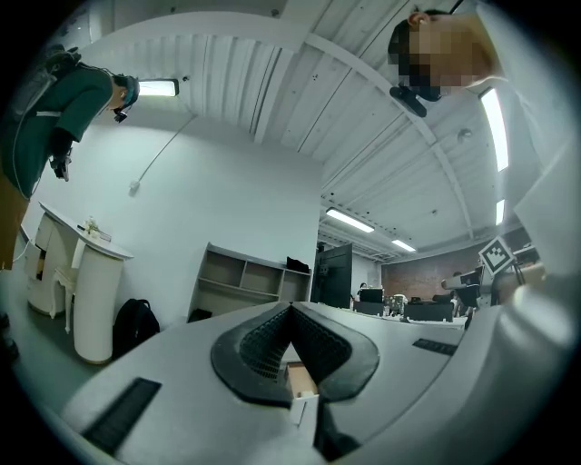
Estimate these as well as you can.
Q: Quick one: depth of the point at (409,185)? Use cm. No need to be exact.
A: Around 182cm
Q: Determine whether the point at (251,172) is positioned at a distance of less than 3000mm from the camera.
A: Yes
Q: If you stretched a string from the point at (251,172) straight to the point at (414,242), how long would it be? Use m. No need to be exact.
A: Around 5.10m
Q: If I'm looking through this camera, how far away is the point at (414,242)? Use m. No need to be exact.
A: Around 3.55m
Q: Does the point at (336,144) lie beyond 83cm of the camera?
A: Yes
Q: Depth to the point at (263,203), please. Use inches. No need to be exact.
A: Around 52in
